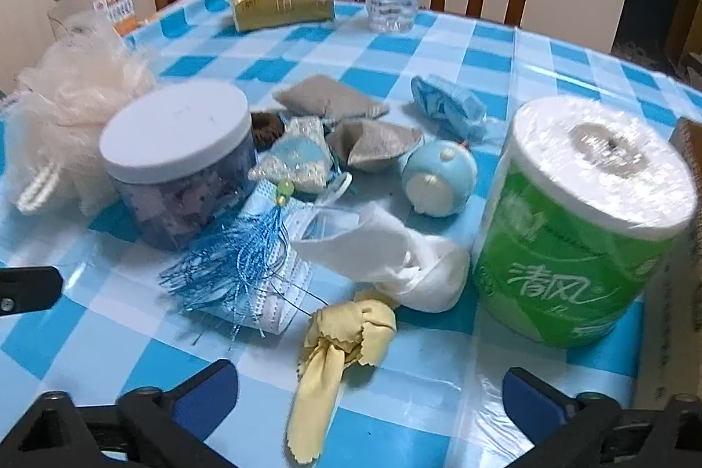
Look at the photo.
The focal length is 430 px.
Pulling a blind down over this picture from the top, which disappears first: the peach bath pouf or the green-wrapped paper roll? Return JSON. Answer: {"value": "the peach bath pouf"}
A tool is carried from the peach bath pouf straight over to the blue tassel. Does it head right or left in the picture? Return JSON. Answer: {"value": "right"}
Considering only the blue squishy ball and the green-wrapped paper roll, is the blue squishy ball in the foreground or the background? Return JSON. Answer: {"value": "the background"}
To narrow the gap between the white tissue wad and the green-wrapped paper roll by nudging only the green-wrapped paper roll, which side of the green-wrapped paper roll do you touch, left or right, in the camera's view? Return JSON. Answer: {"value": "right"}
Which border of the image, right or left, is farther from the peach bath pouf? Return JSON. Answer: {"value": "right"}
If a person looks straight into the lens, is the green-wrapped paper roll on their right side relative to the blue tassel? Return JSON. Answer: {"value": "no"}
